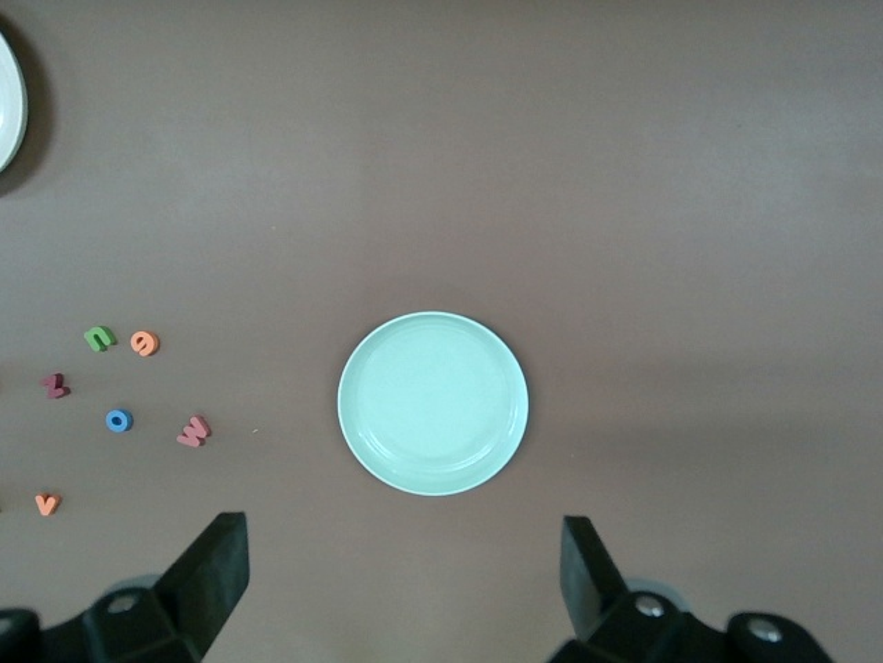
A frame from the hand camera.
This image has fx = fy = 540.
Estimate how far from the lens the pale mint-green round plate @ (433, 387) is.
Answer:
22.5 inches
sideways move needed to align with the pale mint-green round plate?
Answer:
Right: 0.1 inches
